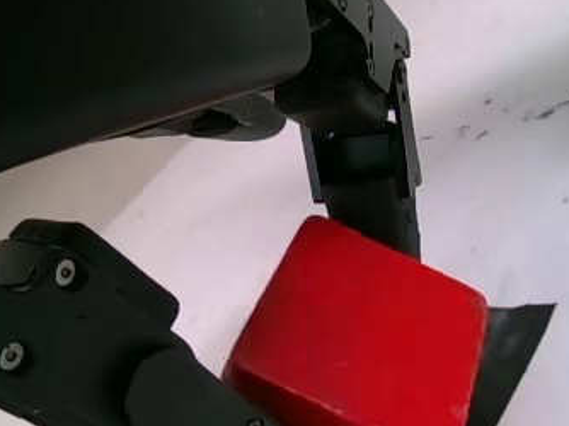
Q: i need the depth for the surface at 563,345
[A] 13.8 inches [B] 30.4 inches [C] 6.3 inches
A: [C]
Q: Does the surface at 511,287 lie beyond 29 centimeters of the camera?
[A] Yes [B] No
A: [B]
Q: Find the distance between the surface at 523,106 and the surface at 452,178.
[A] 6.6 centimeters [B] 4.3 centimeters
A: [B]
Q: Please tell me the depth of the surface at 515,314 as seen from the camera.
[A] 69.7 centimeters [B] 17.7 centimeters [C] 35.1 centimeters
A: [B]
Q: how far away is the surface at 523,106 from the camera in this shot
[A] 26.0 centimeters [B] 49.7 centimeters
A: [A]
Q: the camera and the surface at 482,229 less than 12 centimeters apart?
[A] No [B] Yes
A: [A]
